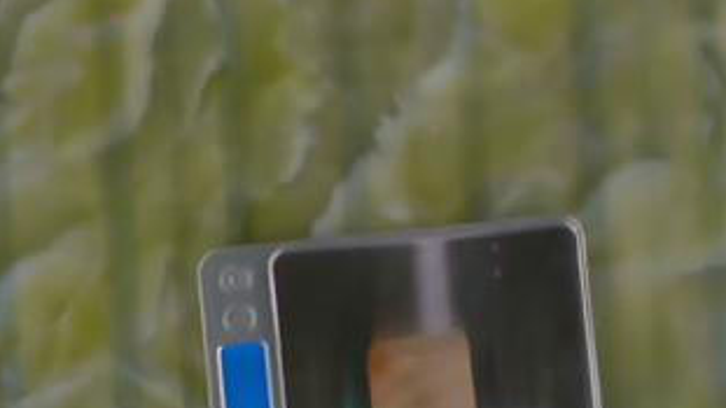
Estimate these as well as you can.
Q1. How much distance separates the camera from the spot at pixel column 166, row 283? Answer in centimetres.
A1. Approximately 36.3 centimetres.

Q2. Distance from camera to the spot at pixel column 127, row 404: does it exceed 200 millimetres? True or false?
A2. True

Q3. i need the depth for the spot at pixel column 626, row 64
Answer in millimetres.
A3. 354 millimetres, roughly.

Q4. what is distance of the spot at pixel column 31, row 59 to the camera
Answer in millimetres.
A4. Roughly 363 millimetres.

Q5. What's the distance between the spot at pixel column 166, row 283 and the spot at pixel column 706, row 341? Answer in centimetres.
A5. I get 18.5 centimetres.

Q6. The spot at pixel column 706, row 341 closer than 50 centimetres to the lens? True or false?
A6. True

